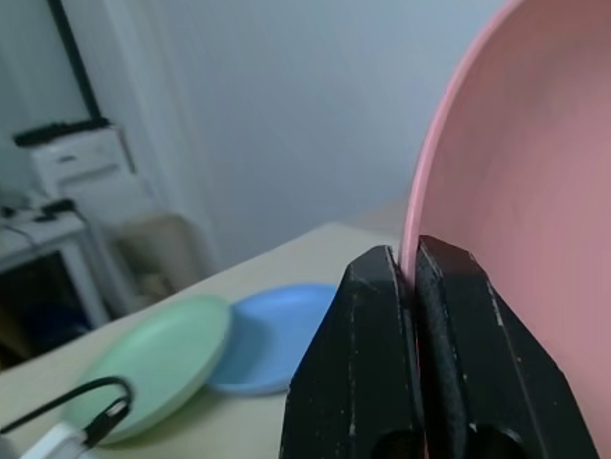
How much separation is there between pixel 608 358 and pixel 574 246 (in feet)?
0.089

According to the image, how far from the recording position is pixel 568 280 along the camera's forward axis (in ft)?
0.402

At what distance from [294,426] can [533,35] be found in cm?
9.9

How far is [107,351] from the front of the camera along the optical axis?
0.652 meters

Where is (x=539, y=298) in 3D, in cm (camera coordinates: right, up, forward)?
(5.2, -1.5, 11.8)

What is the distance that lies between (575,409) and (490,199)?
0.062 meters

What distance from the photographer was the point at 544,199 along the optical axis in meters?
0.124

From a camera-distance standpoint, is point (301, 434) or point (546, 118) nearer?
point (301, 434)

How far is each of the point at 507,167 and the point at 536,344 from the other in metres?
0.063

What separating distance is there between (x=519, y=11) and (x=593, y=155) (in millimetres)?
45

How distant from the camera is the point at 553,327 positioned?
118mm

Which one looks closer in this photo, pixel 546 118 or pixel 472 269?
pixel 472 269

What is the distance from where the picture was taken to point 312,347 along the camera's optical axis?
0.069m

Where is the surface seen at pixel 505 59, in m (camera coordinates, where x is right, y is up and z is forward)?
(0.043, 0.037, 0.114)

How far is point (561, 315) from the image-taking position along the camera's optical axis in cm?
12.0

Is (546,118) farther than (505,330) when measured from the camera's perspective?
Yes

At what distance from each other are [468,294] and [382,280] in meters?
0.012

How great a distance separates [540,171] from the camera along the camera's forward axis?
124mm

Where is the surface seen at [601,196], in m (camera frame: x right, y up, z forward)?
(0.074, 0.008, 0.131)

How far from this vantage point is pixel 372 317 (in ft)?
0.231

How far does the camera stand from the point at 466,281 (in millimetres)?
73
